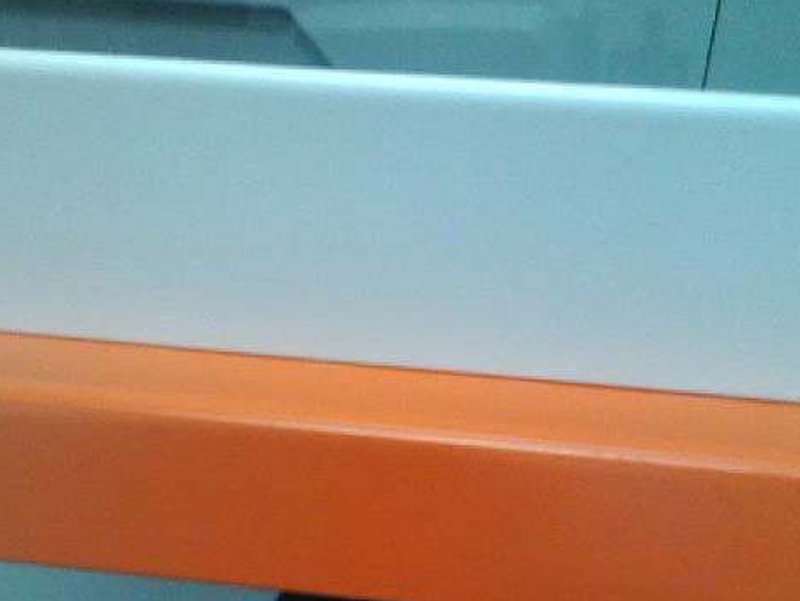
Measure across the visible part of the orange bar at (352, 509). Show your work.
True span ~ 2.6 cm
Edge pixels: (345, 594), (365, 368)
Span in pixels = sqrt((365 - 345)**2 + (594 - 368)**2) = 227 px
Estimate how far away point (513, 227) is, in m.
0.097
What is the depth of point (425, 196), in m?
0.097
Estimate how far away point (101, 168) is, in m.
0.100
